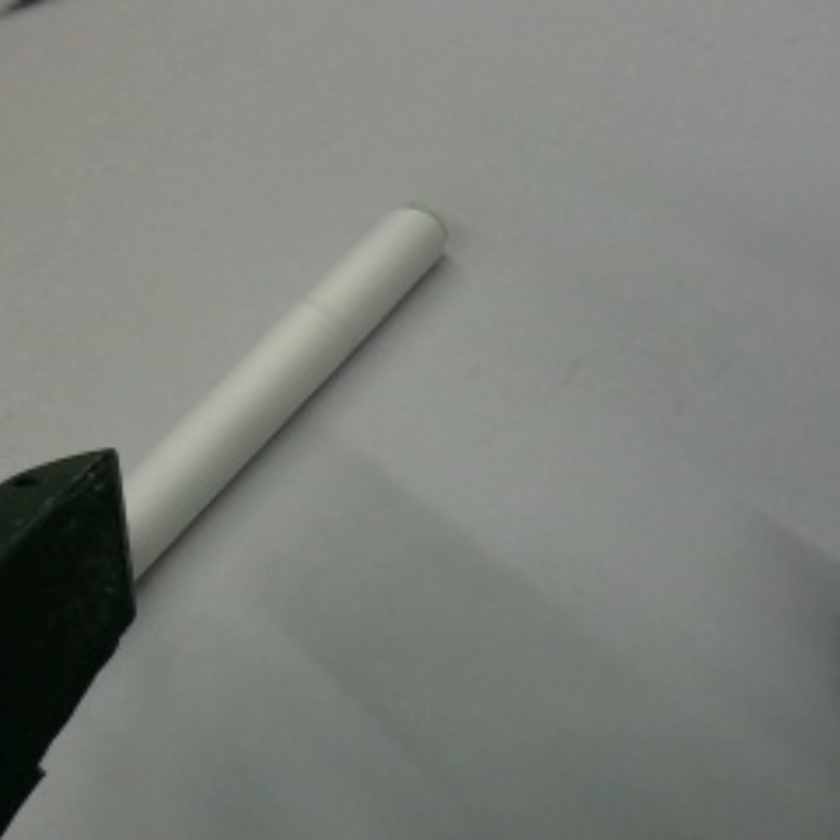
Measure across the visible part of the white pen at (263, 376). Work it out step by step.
True span ≈ 1.3 cm
Endpoints: (243, 357), (297, 408)
Apparent span = √((297 − 243)² + (408 − 357)²) = 74 px
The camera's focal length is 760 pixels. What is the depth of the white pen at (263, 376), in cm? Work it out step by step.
Depth = focal length × true span / apparent span = 760 × 1.3 / 74 = 13.4 cm
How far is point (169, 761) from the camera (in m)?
0.111
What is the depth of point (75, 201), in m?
0.173
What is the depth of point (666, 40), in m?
0.167
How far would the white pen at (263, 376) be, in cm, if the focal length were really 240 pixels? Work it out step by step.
Depth = focal length × true span / apparent span = 240 × 1.3 / 74 = 4.2 cm
